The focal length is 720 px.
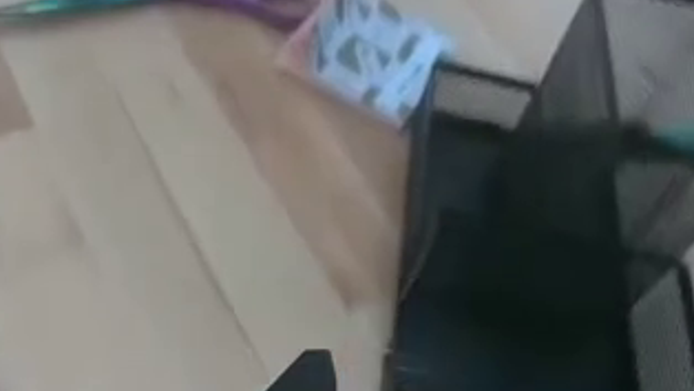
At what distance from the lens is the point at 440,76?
0.362 metres

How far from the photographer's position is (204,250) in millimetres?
307

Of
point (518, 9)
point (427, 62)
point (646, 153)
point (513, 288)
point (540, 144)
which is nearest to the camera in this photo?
point (646, 153)

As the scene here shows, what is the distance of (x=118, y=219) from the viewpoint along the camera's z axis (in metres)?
0.307

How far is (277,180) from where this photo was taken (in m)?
0.340

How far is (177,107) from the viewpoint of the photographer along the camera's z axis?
0.356 metres

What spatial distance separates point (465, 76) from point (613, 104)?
10.7 centimetres

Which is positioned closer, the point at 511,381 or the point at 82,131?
the point at 511,381

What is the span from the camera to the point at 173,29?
15.42 inches

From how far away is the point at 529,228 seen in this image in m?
0.282

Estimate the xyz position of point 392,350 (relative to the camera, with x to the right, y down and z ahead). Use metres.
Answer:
(0.018, 0.064, 0.295)

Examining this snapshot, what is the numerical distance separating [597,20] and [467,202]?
0.098 m

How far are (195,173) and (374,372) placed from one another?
12.4 centimetres

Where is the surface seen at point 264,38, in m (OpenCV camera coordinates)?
(-0.046, -0.086, 0.401)

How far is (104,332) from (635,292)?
218mm

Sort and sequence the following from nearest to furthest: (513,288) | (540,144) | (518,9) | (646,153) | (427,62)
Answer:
1. (646,153)
2. (513,288)
3. (540,144)
4. (427,62)
5. (518,9)

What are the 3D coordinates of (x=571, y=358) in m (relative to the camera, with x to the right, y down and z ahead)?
(0.096, 0.070, 0.309)

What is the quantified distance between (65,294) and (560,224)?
0.669ft

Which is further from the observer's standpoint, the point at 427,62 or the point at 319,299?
the point at 427,62

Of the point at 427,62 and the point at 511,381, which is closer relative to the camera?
the point at 511,381

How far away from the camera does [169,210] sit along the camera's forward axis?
0.315 metres

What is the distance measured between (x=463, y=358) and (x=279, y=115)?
0.500 feet

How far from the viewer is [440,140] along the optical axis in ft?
1.225
